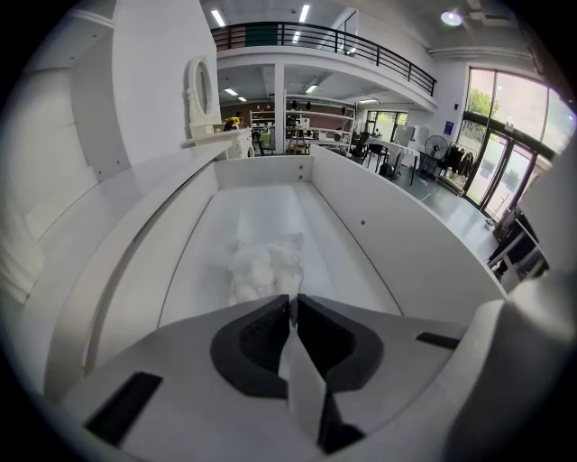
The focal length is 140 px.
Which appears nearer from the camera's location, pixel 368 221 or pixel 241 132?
pixel 368 221

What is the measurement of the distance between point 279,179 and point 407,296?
15.88 inches

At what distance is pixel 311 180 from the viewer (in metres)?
0.417

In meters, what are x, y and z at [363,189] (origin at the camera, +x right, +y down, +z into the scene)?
(0.114, -0.065, 0.196)

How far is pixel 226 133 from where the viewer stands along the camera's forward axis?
0.850 m

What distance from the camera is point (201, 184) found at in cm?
25.7

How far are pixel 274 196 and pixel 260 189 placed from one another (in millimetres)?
56

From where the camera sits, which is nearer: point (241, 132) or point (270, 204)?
point (270, 204)

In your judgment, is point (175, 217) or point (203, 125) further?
point (203, 125)

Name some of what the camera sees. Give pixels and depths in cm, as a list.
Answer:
- drawer (379, 239): 17.7 cm

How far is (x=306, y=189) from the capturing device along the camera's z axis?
0.372 metres

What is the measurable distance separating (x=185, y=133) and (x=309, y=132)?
404.4cm

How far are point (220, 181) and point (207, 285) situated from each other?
0.320m

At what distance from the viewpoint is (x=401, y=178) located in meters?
2.633

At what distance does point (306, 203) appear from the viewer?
12.34 inches

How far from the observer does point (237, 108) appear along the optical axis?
3.640m

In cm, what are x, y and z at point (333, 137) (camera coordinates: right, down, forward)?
(139.1, -310.3, 394.2)

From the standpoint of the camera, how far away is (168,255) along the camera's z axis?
144 millimetres
